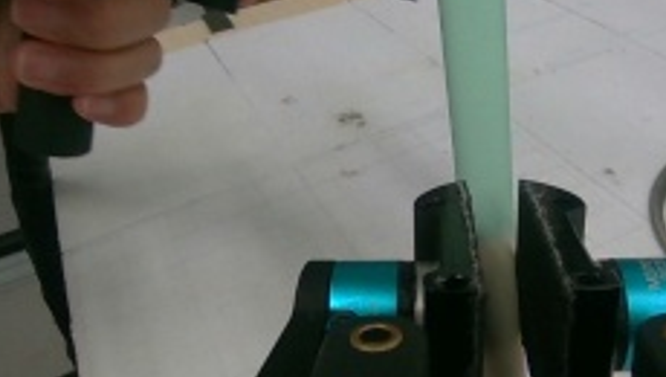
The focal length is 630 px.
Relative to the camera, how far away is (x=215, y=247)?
0.314 m

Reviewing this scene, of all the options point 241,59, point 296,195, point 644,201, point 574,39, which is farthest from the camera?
point 241,59

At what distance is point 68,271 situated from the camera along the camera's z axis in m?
0.320

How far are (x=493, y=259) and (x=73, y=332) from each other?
0.237m

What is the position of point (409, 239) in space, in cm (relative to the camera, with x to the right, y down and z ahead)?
(3.6, 2.4, 29.3)

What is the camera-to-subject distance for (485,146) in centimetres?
9.6

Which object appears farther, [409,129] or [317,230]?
[409,129]

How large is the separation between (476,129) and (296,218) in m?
0.228

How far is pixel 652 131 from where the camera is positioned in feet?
1.079

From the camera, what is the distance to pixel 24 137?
0.819ft

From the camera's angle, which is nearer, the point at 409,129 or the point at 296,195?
the point at 296,195

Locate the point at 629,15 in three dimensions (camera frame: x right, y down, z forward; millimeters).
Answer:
(220, -129, 445)

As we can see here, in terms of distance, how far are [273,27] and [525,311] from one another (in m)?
0.460

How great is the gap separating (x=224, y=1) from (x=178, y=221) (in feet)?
0.495

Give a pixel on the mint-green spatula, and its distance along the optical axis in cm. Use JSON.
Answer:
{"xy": [476, 42], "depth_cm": 10.0}

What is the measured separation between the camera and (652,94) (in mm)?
359

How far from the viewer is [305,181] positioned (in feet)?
1.132

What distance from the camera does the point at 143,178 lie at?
14.76 inches
